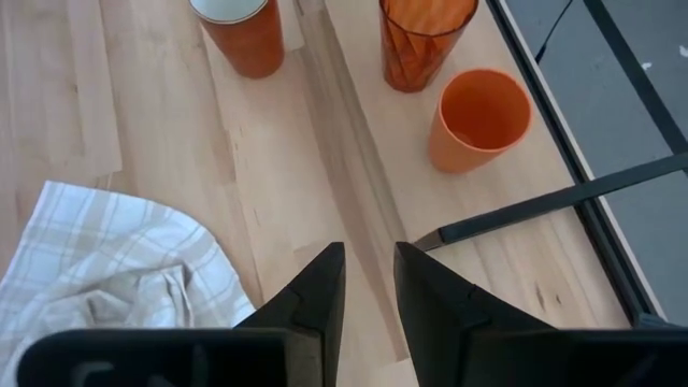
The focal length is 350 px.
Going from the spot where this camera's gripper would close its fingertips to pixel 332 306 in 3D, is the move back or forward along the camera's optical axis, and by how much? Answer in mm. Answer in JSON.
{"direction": "back", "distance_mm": 39}

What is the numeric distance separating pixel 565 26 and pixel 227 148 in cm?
161.2

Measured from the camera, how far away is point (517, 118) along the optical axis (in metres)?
0.306

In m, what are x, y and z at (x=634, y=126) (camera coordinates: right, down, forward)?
(1.128, -0.271, 1.334)

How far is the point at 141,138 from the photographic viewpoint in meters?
0.459

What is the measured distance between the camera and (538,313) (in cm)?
39.3

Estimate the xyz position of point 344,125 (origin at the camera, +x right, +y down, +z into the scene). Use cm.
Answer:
(0.4, -9.3, 45.6)

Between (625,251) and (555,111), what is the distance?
0.181 meters

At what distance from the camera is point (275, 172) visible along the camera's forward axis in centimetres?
44.2

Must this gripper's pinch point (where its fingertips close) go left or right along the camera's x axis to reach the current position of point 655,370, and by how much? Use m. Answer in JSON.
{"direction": "right", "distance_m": 0.024}

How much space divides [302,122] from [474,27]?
24.4 centimetres

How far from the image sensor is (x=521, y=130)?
0.967ft

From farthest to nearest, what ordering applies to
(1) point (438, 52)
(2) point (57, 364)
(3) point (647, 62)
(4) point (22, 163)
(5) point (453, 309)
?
(3) point (647, 62), (4) point (22, 163), (1) point (438, 52), (5) point (453, 309), (2) point (57, 364)

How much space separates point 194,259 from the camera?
0.403 m

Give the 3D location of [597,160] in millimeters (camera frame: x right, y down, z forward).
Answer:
(956, -135, 1298)

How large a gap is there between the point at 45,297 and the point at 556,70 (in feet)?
5.509

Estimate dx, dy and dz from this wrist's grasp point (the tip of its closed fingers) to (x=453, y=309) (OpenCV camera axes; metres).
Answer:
(0.011, 0.004, -0.041)

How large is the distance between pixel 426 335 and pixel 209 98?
0.467m

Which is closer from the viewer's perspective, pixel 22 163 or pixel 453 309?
pixel 453 309

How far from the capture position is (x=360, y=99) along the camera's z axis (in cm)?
41.8

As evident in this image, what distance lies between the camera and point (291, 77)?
47.6 cm

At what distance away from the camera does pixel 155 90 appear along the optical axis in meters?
0.477

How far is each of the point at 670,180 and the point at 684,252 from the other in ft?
0.863

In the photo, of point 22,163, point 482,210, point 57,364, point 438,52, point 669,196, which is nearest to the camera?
point 57,364

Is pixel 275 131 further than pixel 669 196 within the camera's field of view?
No

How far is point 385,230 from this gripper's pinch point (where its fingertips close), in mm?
315

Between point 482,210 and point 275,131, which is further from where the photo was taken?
point 275,131
